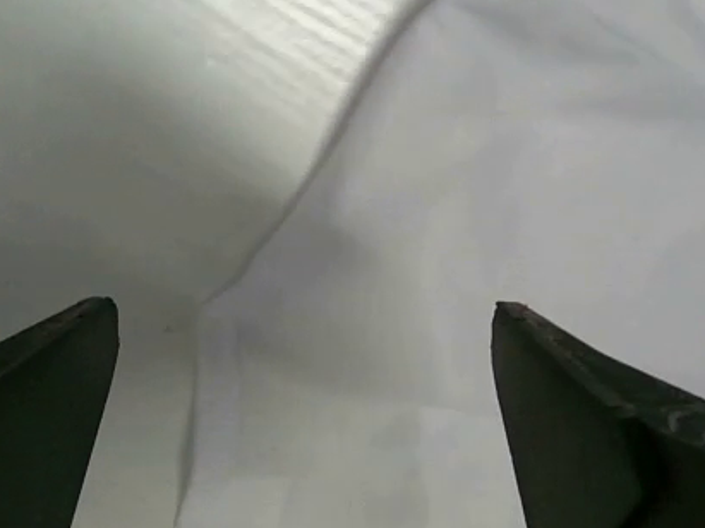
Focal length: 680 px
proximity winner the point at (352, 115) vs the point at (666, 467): point at (666, 467)
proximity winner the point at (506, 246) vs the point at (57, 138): point at (57, 138)
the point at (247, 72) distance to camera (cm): 19.9
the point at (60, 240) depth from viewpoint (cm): 20.1
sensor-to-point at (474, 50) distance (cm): 21.5
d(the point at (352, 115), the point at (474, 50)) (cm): 4.5
